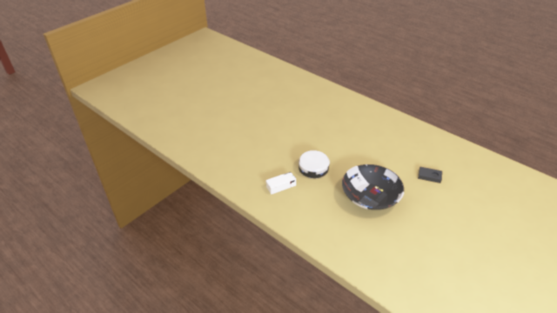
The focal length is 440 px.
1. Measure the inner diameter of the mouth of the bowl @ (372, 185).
15 centimeters.
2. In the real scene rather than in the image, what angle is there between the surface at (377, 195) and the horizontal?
0 degrees.
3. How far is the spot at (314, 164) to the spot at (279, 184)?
12 centimeters.
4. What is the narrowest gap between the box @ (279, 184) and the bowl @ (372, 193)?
12 centimeters.
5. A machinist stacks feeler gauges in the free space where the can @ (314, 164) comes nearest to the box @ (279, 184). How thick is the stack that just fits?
3 centimeters.
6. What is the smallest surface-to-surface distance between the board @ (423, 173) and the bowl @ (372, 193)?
8 centimeters.
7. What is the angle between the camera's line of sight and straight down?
48 degrees.
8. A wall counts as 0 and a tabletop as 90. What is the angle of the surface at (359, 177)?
48 degrees.
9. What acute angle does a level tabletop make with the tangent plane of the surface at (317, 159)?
0 degrees.
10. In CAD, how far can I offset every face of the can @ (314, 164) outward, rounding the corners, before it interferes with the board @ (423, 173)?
24 centimeters.
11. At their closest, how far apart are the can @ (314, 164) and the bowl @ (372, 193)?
6 centimeters.
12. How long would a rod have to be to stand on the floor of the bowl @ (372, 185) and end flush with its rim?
4 centimeters.
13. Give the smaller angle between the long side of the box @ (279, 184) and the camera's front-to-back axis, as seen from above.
64 degrees.
